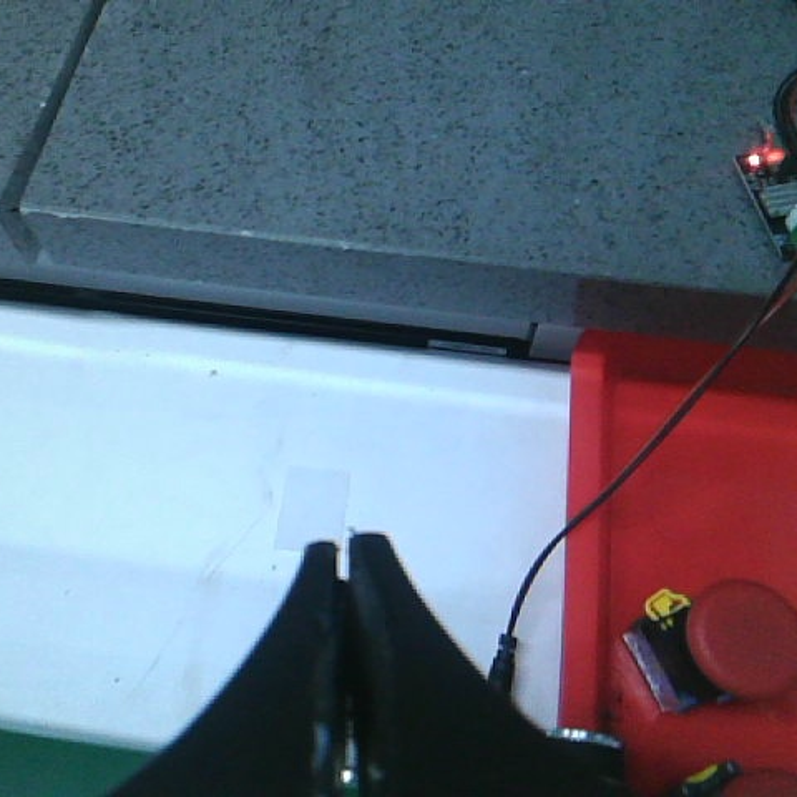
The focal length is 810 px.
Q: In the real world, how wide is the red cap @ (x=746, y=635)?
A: 0.037 m
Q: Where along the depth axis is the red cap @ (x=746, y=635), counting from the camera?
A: 0.260 m
